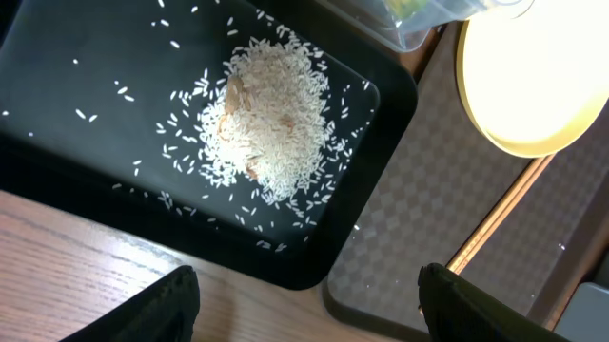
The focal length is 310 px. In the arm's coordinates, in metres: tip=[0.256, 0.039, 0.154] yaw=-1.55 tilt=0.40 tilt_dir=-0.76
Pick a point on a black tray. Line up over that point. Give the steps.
Black tray: pixel (43, 176)
Going straight down, the gripper lands at: (248, 178)
Offset right in the image ≈ -0.138 m
Offset up in the image ≈ 0.009 m
Image right, in the arm's axes = (cos(yaw), sin(yaw)) = (cos(-1.55), sin(-1.55)) = (0.021, -1.000)
Image up, in the arm's axes = (-sin(yaw), cos(yaw)) = (1.000, 0.021)
Move = offset right × image right + offset up × image up = -0.138 × (0.021, -1.000) + 0.009 × (1.000, 0.021) = (0.006, 0.138) m
Target = tip + move = (0.256, 0.039) + (0.006, 0.138) = (0.262, 0.177) m
Length of the move = √(0.006² + 0.138²) = 0.138 m
Lined up already (within 0.02 m)? 0.138 ≥ 0.02, so no
